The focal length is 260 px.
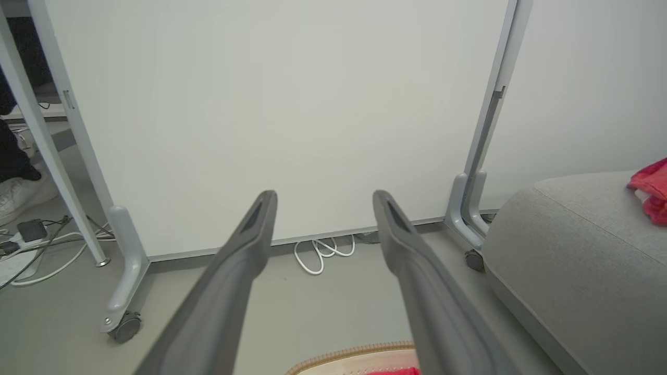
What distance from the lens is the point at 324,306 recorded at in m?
0.65

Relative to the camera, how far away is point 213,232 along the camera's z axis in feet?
2.26

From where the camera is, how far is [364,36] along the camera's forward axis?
556 mm

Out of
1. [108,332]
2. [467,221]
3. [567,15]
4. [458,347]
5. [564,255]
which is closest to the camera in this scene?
[458,347]

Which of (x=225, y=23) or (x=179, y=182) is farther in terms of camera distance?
(x=179, y=182)

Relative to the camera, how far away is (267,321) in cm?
60.8

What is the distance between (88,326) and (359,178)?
0.76 meters

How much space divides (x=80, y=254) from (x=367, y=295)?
2.999 ft

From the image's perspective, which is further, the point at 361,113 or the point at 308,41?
the point at 361,113

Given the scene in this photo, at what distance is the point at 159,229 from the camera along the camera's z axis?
0.65 meters

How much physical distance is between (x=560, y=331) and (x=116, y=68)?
3.191 feet

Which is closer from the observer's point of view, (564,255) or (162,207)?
(564,255)

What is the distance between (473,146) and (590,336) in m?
0.52

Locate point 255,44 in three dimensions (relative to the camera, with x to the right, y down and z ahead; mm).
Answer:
(-157, -277, 516)

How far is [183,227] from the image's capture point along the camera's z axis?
2.172 feet

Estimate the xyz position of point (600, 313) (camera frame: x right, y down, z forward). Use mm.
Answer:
(427, 213, 375)

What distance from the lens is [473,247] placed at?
2.519ft

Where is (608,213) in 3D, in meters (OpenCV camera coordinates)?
(0.479, 0.059, 0.414)

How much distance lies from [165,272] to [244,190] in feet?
1.20

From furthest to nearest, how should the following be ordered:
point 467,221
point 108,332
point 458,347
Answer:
point 467,221, point 108,332, point 458,347

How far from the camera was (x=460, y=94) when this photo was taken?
2.213 feet

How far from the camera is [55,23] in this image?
42.2cm

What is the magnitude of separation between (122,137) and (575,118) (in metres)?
1.30
